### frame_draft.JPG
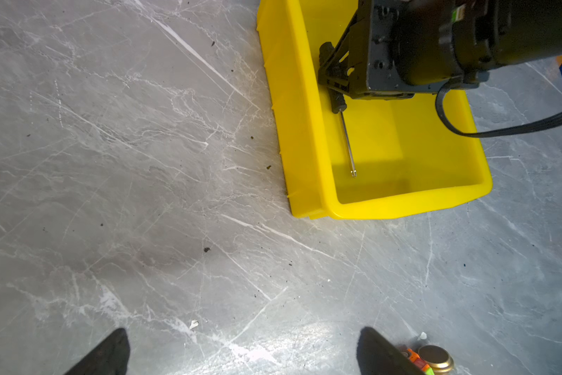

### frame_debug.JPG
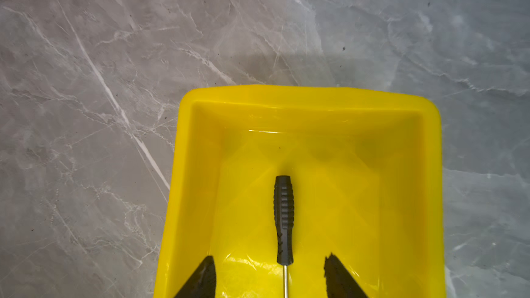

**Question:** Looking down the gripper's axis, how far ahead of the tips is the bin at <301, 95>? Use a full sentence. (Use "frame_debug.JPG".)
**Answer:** The remaining forward travel before the fingers are even with the bin at <301, 95> is 3.3 inches.

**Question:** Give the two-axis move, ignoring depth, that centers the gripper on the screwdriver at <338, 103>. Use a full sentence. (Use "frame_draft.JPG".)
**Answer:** Getting the TCP in line with the screwdriver at <338, 103> takes 3.9 inches right and 2.6 inches up.

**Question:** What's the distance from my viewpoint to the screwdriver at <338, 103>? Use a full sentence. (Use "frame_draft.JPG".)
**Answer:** By my estimate, the screwdriver at <338, 103> is 10.3 inches from the camera.

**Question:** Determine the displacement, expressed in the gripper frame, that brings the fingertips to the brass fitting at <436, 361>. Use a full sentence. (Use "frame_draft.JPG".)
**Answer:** The gripper-frame move from the fingertips to the brass fitting at <436, 361> is 7.2 inches right, 5.5 inches down and 3.1 inches forward.

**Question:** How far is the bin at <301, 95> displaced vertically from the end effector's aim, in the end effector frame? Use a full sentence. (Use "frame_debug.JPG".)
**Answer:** To line the gripper up with the bin at <301, 95> in its own frame, it must move 2.3 inches up.

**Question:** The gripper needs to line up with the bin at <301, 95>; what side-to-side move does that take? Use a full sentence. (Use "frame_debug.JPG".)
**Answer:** The off-center distance of the bin at <301, 95> from the gripper centerline is 0.8 inches right.

